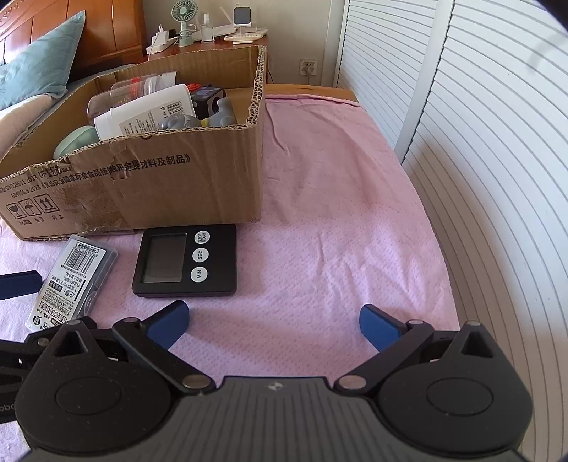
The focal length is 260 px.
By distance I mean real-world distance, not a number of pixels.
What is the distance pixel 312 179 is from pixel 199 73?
22.6cm

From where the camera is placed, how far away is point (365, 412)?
0.046 meters

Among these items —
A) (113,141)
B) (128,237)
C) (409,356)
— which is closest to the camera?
(409,356)

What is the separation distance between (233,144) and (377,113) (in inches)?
30.05

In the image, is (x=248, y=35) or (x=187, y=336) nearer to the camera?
(x=187, y=336)

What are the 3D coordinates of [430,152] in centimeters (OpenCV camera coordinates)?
(29.9, -17.5, 42.1)

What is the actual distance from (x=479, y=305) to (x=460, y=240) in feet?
0.366

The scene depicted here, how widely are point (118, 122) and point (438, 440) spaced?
0.796 ft

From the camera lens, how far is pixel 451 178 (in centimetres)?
37.1

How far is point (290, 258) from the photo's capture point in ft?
0.563

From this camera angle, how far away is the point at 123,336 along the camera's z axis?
72mm

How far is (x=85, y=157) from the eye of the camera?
0.117 metres

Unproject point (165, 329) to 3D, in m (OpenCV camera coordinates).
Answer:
(-0.046, 0.036, 0.101)

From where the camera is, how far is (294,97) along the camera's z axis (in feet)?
1.024

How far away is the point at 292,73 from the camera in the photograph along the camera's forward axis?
107.7 cm

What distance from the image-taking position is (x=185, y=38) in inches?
29.37

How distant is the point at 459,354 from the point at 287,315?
10.1 cm

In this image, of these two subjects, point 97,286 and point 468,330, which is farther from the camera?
point 97,286

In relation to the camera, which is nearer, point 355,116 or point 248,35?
point 355,116

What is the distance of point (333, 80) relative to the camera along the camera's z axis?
3.508 feet

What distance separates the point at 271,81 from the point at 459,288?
1.159 metres

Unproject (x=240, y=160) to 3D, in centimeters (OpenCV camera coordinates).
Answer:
(-1.8, -4.4, 13.2)

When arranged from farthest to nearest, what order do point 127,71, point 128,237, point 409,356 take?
1. point 127,71
2. point 128,237
3. point 409,356
